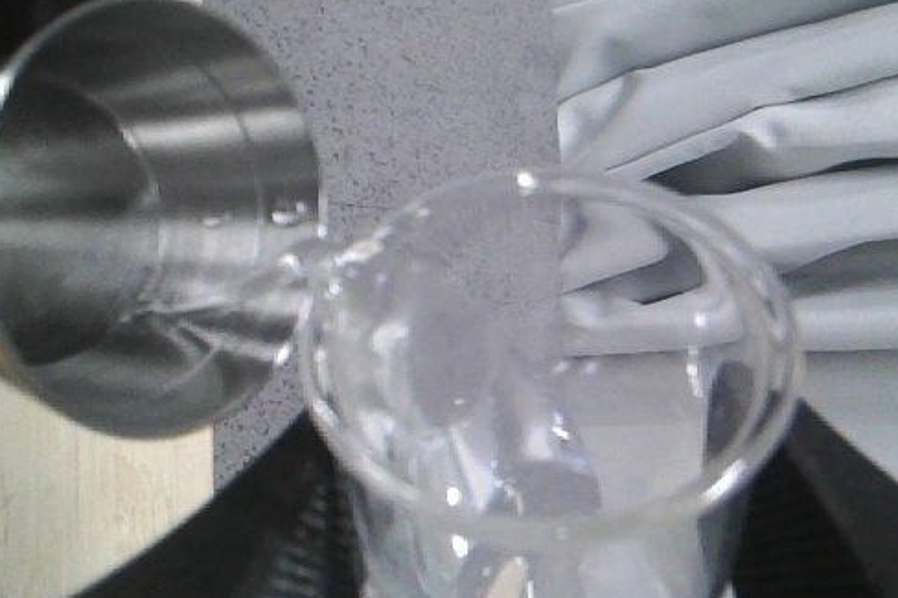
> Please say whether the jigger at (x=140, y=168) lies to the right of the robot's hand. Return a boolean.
false
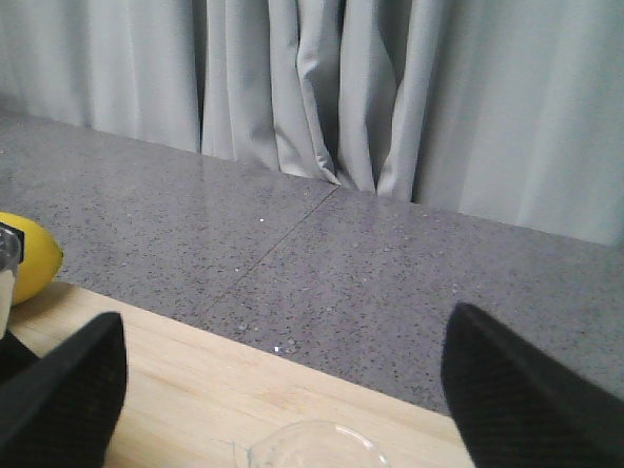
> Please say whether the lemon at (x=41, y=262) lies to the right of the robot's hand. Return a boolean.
false
